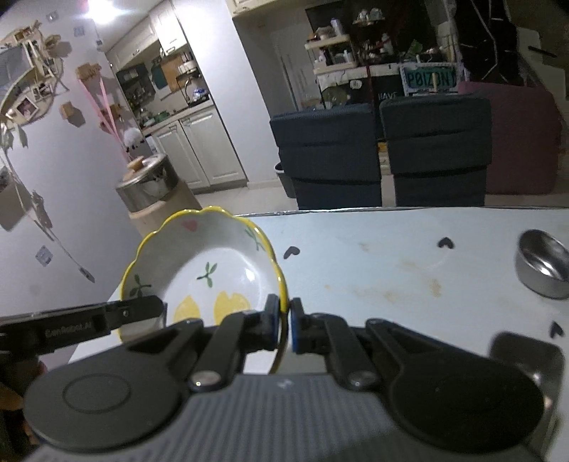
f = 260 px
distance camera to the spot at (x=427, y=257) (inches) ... 14
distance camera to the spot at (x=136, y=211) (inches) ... 17
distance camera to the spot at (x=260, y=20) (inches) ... 62
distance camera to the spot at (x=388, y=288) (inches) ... 13
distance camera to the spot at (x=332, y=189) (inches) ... 37
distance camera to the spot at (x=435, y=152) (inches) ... 28
